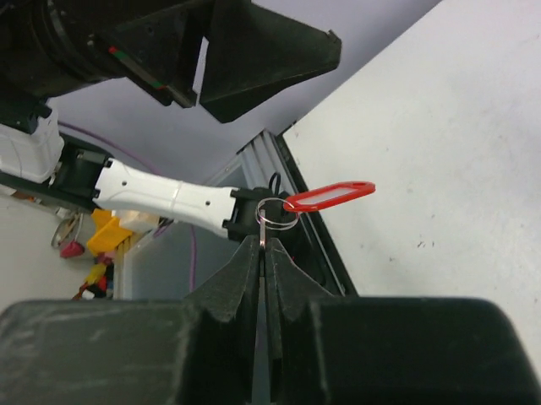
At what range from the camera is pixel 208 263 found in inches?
27.34

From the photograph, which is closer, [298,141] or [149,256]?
[298,141]

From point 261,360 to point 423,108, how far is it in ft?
1.55

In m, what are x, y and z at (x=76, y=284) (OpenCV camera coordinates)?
(-1.421, 0.618, 2.437)

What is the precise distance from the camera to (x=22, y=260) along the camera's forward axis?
89.02 inches

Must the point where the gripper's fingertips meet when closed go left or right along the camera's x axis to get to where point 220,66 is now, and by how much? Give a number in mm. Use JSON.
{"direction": "left", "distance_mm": 22}

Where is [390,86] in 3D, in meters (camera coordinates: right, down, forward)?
(0.214, -0.202, 0.581)

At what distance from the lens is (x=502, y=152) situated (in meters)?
0.42

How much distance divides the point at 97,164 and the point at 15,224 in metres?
2.51

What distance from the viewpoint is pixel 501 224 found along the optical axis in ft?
1.28

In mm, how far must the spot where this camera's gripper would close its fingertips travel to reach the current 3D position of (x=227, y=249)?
537

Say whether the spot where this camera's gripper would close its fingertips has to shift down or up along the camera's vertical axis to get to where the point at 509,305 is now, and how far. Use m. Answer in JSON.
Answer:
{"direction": "down", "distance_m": 0.094}

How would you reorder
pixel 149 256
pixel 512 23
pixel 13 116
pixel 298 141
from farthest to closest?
pixel 149 256 → pixel 298 141 → pixel 512 23 → pixel 13 116

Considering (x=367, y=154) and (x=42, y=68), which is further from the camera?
(x=367, y=154)

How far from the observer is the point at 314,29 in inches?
5.79

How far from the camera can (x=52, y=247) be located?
2482 millimetres

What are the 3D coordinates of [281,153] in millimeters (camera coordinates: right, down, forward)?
(26, -101, 700)

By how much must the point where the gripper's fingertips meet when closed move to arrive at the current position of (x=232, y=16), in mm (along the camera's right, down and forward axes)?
(-17, -119, 29)

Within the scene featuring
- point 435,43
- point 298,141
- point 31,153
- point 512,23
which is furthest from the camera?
point 298,141

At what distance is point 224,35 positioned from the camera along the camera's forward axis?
0.18m

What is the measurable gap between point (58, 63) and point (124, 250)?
84.2 cm

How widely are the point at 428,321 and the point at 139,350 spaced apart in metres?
0.03

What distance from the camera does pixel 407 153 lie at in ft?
1.66

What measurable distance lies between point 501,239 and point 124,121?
0.65 meters

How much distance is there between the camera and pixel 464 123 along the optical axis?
0.47 meters

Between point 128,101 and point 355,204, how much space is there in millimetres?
454

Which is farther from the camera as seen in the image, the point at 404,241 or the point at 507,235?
the point at 404,241
